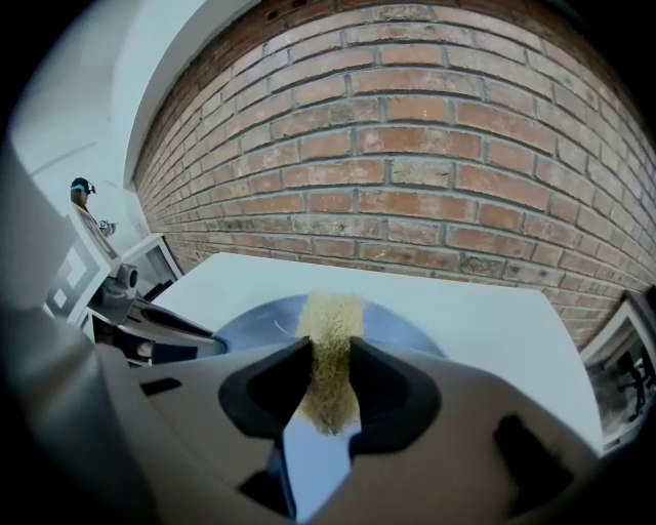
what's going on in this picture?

a black gripper is holding a rough, yellowish sponge-like thing over a round bluish-grey object on a white table, with a brick wall behind.

Could you tell me how far apart the sponge @ (331, 318) and point (261, 206) really are (centimetres)?

approx 42.2 cm

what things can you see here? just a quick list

gripper, yellowish scrubber, round bluish-grey object, white table, brick wall

From the camera, how far is the sponge @ (331, 318) (centimetres)?

Estimated at 10.7 cm.

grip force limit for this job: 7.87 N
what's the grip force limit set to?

the grip force limit is 7.87 N.

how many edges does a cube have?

twelve edges

